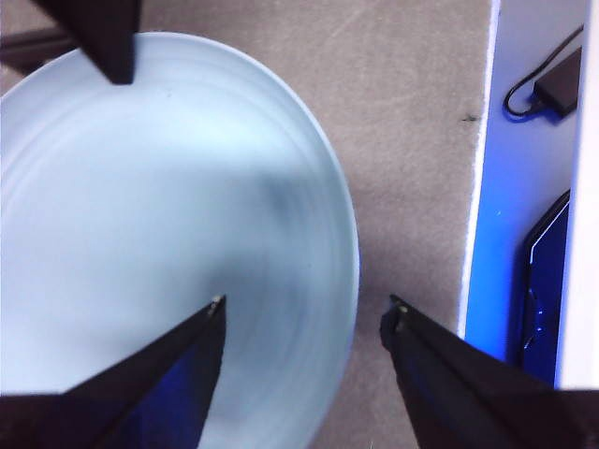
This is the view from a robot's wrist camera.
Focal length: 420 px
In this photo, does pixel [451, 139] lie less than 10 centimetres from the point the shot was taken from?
no
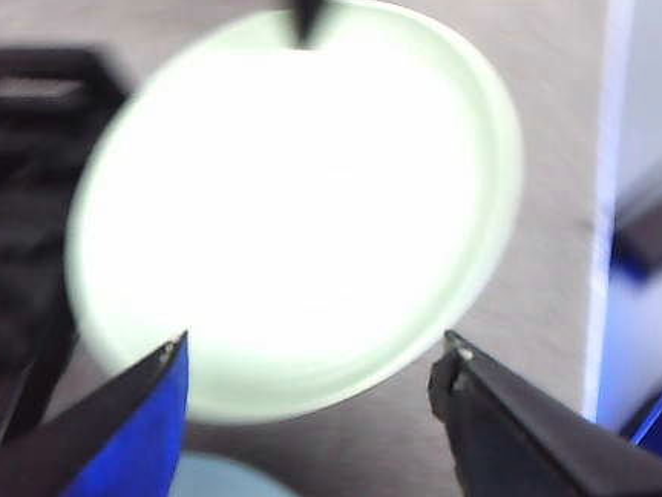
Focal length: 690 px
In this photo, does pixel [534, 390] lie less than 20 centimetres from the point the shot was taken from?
yes
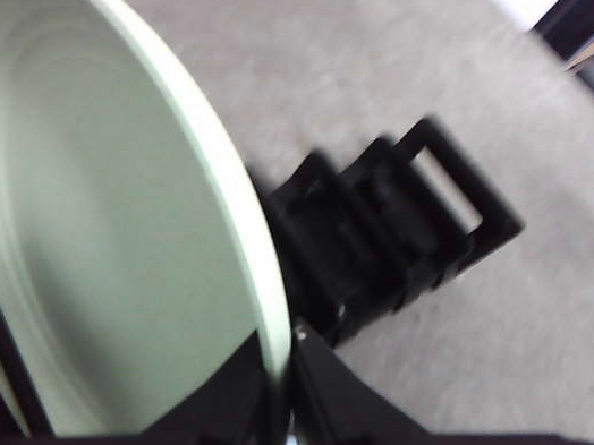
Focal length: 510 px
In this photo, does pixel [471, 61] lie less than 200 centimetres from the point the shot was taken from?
yes
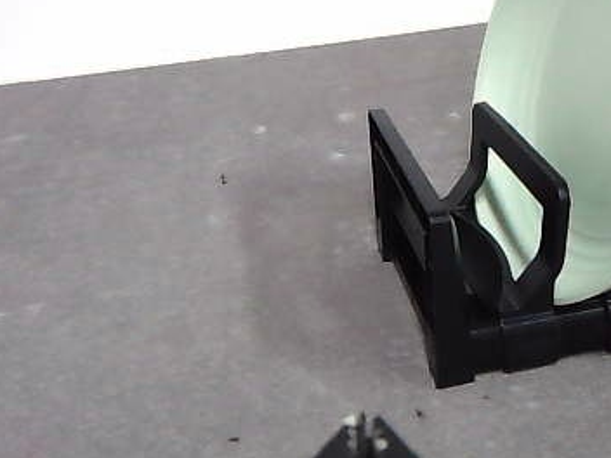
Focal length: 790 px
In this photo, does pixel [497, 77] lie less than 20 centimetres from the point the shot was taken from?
no
